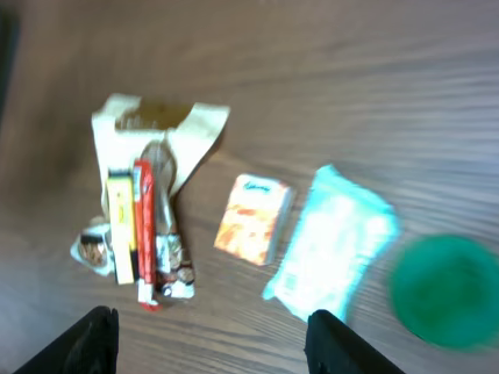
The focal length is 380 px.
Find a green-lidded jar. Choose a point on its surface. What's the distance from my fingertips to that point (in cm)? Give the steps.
Where the fingertips would meet: at (214, 327), depth ≈ 9.5 cm
Green-lidded jar: at (449, 285), depth ≈ 21.7 cm
Forward = object depth − fingertip depth = 21.7 − 9.5 = 12.2 cm
Right of the fingertips ≈ 13.6 cm
Down from the fingertips ≈ 2.1 cm
Straight-line distance = √(forward² + right² + down²) = √(12.2² + 13.6² + 2.1²) = 18.4 cm
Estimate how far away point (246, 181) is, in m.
0.351
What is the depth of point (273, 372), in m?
0.343
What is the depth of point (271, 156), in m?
0.370
